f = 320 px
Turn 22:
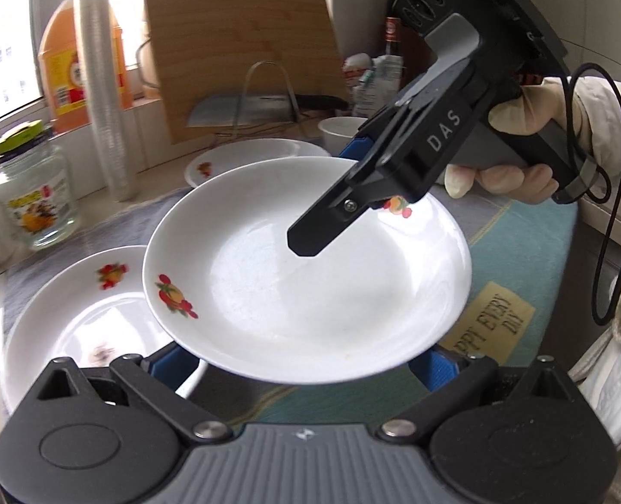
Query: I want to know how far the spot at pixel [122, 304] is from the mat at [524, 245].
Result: 16.6 in
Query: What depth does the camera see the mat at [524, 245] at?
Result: 12.4 in
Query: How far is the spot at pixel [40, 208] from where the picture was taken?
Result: 11.0 in
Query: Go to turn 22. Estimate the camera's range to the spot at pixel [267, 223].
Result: 8.4 in
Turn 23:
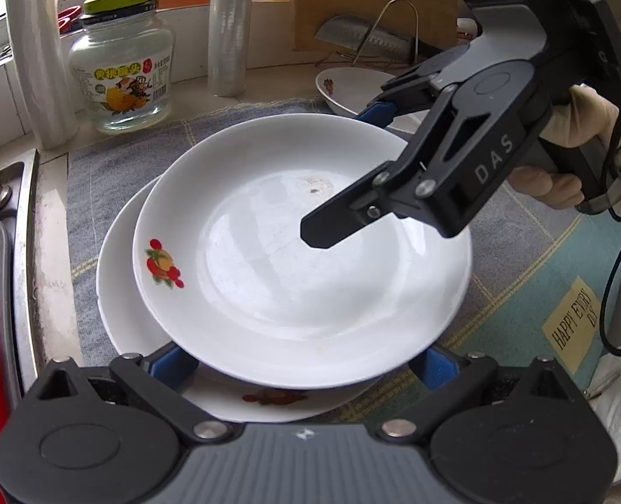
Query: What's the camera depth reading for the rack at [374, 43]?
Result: 15.3 in
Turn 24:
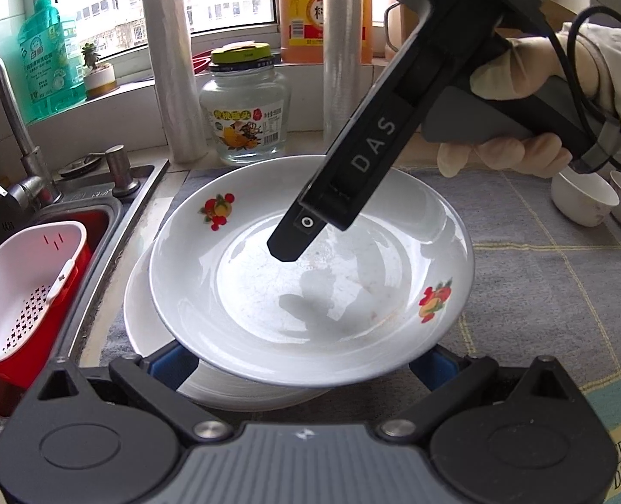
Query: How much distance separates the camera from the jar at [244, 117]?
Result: 13.7 in
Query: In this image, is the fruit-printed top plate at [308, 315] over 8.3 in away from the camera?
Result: no
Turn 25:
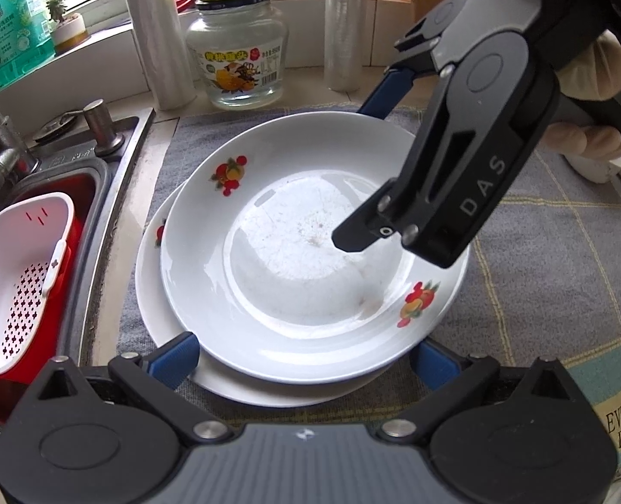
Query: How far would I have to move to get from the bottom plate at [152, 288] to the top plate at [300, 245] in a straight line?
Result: 3.5 in
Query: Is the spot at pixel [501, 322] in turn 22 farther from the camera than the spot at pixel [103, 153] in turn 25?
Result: no
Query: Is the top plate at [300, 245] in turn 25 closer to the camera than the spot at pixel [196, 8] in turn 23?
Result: yes
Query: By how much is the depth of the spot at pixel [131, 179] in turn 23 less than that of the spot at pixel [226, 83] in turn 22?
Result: 7.4 in
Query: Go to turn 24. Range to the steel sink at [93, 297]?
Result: 9.2 in
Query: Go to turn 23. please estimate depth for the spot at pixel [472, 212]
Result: 3.7 in
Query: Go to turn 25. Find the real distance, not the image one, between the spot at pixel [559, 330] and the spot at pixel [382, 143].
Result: 7.8 in
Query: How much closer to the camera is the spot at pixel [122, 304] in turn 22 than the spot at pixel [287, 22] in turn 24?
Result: 5.7 in
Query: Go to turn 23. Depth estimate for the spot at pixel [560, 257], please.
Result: 10.6 in
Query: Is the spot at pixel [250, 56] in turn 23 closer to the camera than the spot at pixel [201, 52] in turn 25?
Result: no
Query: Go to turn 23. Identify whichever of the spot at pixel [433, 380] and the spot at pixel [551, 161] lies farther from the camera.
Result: the spot at pixel [551, 161]
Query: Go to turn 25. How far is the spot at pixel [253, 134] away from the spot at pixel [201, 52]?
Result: 6.9 in
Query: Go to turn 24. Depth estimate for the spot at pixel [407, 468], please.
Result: 1.8 in
